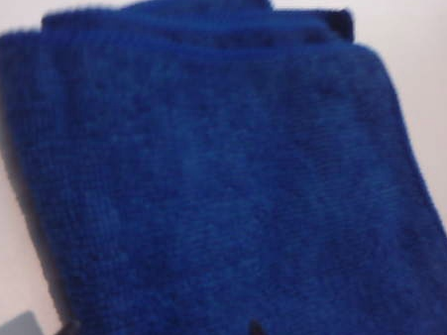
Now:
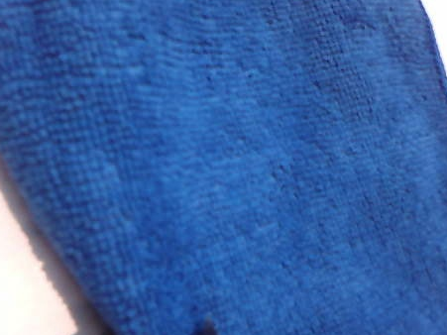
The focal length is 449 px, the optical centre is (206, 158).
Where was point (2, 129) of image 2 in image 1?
[34, 175]
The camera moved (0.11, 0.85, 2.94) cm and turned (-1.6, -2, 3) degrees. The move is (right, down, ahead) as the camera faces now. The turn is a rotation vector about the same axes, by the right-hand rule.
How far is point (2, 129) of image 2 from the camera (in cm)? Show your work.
Same point in image 1: (34, 175)
Lens distortion: small
Corrected for the turn = (34, 175) rotated by (1.6, 2, -3) degrees = (53, 171)
Disparity in x = 53 - 2 = 51 px
Pixels from centre = 53 - 206 = -153 px
Depth = (focal length · move right - pixels from centre · move ahead) / disparity = (449 · 0.11 - (-153) · 2.94) / 51 = (49.39 - (-449.82)) / 51 = 499.21 / 51 = 9.8 cm
